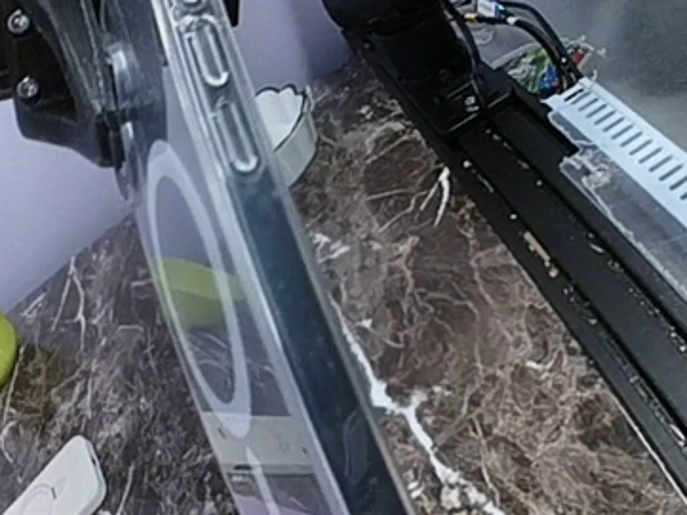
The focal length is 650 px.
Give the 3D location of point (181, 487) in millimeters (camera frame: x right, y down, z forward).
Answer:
(-111, 154, 414)

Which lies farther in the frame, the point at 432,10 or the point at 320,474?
the point at 432,10

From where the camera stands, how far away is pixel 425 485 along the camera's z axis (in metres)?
0.323

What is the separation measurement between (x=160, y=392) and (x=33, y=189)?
1.397ft

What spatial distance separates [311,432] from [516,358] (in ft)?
0.922

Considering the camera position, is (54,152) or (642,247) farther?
(54,152)

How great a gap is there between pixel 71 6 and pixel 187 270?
2.93 inches

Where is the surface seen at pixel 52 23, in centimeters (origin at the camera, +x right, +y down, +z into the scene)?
(-6.8, -5.4, 13.5)

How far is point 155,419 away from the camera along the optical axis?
0.473 m

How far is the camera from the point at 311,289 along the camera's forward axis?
3.43 inches

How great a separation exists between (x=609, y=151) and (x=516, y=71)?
0.464 ft

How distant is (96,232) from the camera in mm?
833

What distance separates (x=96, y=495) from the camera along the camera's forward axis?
1.449 feet

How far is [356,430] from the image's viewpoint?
8.3cm

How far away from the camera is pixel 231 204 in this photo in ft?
0.287

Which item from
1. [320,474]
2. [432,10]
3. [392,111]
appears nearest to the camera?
[320,474]

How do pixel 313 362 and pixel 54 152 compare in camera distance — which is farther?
pixel 54 152

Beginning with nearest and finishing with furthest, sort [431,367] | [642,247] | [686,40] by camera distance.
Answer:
[642,247] < [431,367] < [686,40]

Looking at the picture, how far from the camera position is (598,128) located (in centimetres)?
41.7

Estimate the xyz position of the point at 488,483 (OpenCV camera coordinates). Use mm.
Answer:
(70, 113, 305)

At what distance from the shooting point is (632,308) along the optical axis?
322mm

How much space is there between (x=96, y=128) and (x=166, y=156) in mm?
32

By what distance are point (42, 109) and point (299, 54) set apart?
0.606 m
